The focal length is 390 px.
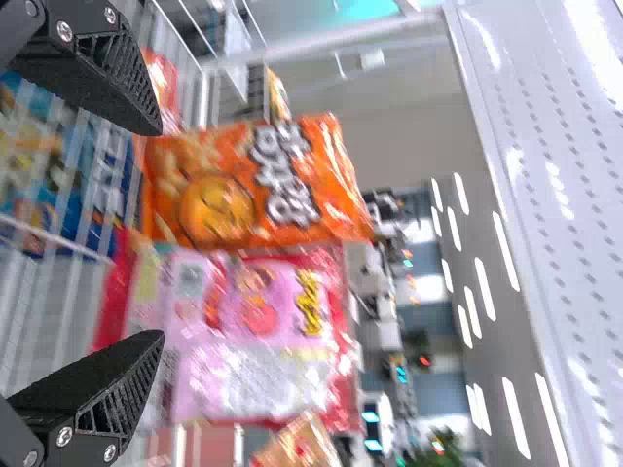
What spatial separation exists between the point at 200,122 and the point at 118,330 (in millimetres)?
323

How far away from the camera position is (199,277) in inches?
12.24

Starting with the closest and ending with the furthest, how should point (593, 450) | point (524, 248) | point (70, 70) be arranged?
point (70, 70), point (593, 450), point (524, 248)

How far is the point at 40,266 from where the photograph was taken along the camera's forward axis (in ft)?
1.259

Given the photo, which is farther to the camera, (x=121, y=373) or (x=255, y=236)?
(x=255, y=236)

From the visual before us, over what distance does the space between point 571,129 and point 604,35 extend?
127 mm

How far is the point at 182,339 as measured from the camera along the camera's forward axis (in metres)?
0.292

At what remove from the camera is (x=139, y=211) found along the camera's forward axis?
1.221ft

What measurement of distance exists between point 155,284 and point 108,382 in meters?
0.200

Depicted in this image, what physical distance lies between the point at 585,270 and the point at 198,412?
0.341 meters

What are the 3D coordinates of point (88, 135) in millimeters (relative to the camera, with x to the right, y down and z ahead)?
(-244, -103, 408)

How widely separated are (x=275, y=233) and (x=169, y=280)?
11.8 cm

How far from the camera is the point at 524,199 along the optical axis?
14.45 inches

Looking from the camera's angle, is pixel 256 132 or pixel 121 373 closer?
pixel 121 373

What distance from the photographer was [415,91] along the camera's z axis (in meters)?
1.886

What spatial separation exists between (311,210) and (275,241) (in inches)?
1.92

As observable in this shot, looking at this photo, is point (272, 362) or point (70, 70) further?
point (272, 362)

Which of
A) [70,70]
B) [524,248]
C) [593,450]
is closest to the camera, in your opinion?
[70,70]

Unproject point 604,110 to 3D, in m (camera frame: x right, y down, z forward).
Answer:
(0.289, -0.121, 0.380)

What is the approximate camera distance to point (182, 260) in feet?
1.025

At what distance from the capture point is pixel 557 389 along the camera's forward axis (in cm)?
30.3

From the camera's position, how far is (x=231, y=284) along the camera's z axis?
1.056ft

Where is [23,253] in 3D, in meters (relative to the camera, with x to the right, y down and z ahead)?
(-0.292, 0.022, 0.379)
